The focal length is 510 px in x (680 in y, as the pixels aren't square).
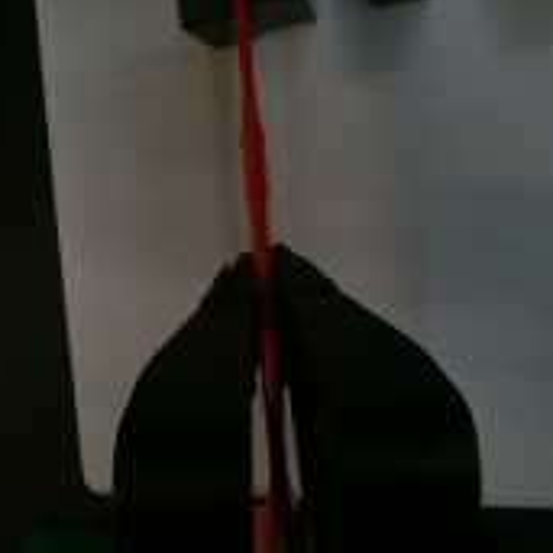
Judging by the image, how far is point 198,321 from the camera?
0.333ft

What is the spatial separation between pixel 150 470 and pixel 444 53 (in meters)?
0.16

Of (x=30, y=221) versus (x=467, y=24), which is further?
(x=30, y=221)

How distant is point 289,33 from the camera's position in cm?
19.4

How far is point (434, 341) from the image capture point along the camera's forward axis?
20.1 cm

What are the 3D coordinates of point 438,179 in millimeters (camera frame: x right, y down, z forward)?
(60, -27, 191)

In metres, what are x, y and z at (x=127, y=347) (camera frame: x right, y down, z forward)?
(-0.068, 0.024, 0.228)

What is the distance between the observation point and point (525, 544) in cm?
20.5

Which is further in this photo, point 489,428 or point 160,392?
point 489,428

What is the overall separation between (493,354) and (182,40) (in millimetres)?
153

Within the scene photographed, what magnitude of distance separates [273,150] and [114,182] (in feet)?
0.24

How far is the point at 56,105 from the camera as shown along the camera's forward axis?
0.716ft

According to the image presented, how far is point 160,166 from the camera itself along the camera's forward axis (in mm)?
212

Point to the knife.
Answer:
(257, 179)

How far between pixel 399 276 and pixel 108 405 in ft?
0.45

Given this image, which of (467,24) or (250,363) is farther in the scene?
(467,24)

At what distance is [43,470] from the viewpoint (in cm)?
24.7

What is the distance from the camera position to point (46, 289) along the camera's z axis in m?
0.23
